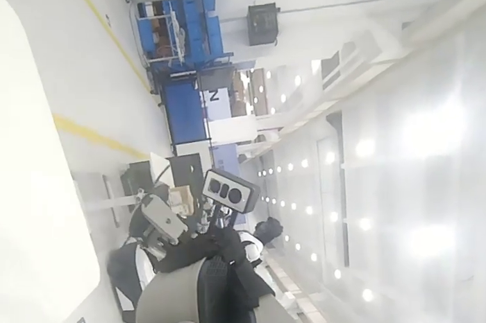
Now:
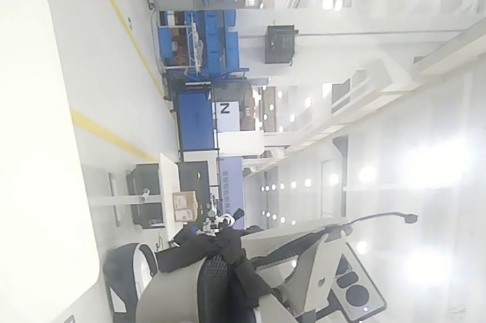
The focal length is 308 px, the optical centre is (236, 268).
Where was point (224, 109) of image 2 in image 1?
[213, 96]
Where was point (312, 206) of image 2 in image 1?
[311, 187]
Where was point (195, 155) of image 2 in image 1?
[187, 147]
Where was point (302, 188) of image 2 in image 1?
[299, 169]
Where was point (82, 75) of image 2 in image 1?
[68, 81]
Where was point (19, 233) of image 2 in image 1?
[22, 249]
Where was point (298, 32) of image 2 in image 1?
[280, 10]
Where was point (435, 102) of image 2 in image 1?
[428, 68]
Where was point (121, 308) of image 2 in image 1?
[129, 306]
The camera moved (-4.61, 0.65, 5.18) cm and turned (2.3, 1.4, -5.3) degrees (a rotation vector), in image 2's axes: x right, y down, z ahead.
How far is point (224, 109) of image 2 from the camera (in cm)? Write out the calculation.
In image 1: (213, 96)
Lens distortion: small
Without the rotation = (213, 96) rotated by (-2.3, -1.4, 5.3) degrees = (221, 110)
Parallax in x = 221 - 224 = -3 px, too small to triangulate
Depth ~ 643.3 cm
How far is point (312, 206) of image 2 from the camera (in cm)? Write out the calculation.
In image 1: (311, 187)
Lens distortion: small
Without the rotation = (311, 187) rotated by (-2.3, -1.4, 5.3) degrees = (309, 207)
Parallax in x = 309 - 312 = -3 px, too small to triangulate
Depth ~ 735.6 cm
